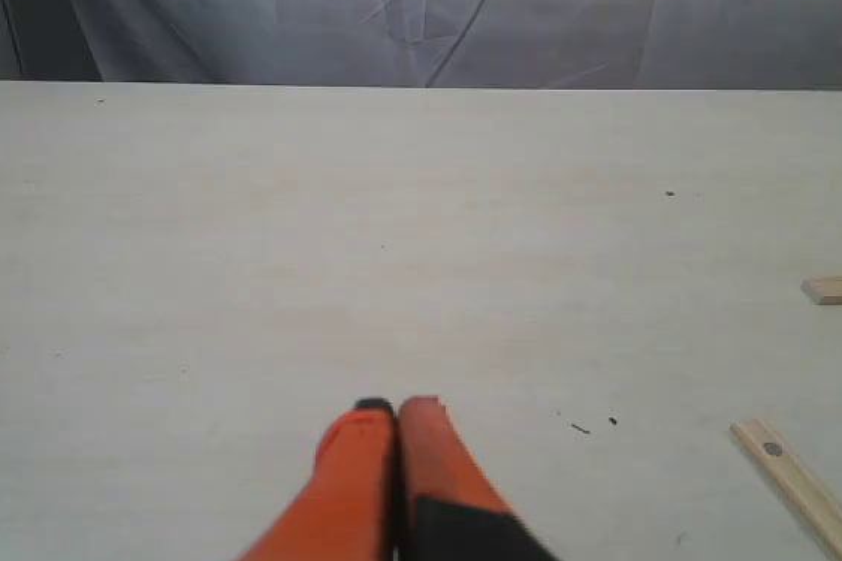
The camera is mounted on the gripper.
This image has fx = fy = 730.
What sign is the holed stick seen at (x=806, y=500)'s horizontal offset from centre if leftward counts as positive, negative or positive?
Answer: Negative.
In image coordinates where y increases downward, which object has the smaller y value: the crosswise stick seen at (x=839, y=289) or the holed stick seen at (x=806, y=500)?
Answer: The crosswise stick.
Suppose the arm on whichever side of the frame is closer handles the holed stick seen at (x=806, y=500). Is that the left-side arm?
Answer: No.
